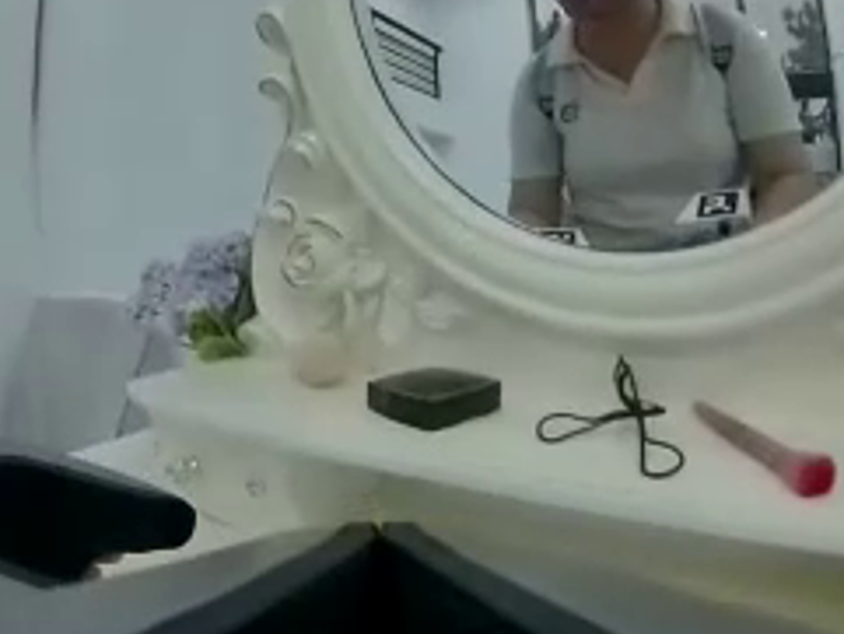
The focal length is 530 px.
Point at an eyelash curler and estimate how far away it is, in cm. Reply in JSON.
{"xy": [632, 408], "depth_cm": 27.2}
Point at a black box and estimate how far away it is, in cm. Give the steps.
Position in the image: (439, 397)
Opposite edges: (369, 399), (499, 399)
Size in the image = 499 - 369 = 130 px
Physical size ≈ 7.8 cm
Depth = focal length × physical size / size in the image = 530 × 7.8 / 130 = 31.8 cm
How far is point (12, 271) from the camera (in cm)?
84.7
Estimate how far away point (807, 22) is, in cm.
24.9
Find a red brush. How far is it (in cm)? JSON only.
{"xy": [765, 453], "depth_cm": 20.1}
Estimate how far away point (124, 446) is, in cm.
48.0
